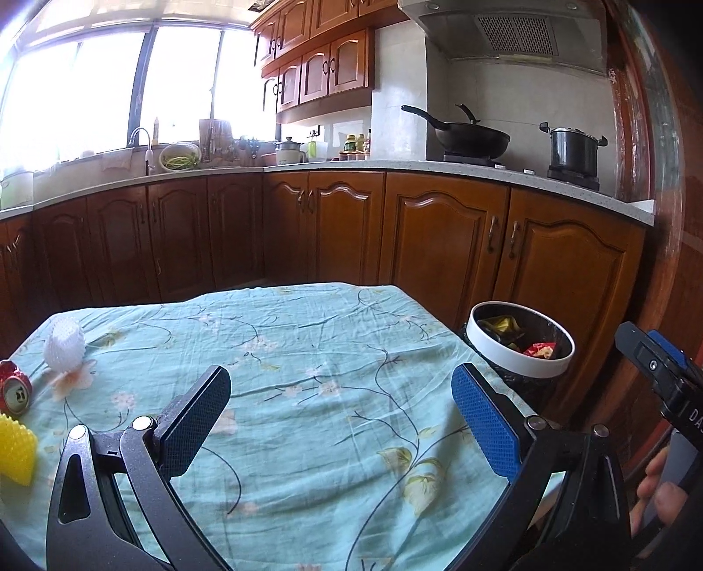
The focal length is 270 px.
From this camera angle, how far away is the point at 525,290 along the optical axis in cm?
67.0

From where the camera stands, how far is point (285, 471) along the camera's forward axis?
0.189m

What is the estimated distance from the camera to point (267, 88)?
5.664ft

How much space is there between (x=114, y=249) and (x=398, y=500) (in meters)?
1.537

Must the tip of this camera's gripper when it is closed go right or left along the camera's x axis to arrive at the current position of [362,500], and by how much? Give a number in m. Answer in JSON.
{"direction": "right", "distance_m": 0.019}

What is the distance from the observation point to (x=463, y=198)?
74.0 centimetres

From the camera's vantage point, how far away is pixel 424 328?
0.419 metres

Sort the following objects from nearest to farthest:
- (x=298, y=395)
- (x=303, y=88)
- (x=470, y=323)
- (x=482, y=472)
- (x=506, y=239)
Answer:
(x=482, y=472), (x=298, y=395), (x=470, y=323), (x=506, y=239), (x=303, y=88)

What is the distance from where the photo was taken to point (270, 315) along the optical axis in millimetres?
451

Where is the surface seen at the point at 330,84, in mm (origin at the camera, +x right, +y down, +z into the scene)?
(-47, -1219, 1285)

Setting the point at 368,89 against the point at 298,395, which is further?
the point at 368,89

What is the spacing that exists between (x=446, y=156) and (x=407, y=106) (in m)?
0.263

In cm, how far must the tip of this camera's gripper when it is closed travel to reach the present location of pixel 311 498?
13.7

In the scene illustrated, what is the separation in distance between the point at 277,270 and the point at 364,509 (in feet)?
5.115

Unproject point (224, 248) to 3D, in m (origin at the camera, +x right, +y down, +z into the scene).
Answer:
(-0.678, -0.238, 1.503)

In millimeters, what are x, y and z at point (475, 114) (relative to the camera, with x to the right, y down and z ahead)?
(696, -886, 1043)

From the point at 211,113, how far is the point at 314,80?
0.934m

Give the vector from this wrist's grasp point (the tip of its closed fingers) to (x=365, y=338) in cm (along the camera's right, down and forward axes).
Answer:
(4.1, 3.9, 26.7)

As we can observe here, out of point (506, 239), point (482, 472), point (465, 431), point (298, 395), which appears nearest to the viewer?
point (482, 472)

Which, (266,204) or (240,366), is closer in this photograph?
(240,366)

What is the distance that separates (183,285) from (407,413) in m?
1.492

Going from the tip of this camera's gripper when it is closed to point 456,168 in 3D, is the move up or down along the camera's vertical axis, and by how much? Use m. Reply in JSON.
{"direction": "up", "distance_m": 0.400}

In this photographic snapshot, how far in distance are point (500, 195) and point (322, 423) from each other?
74.9 centimetres

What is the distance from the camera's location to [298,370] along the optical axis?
32.2 cm

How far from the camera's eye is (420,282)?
0.941 m

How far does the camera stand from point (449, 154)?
3.026 ft

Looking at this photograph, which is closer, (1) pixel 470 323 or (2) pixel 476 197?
(1) pixel 470 323
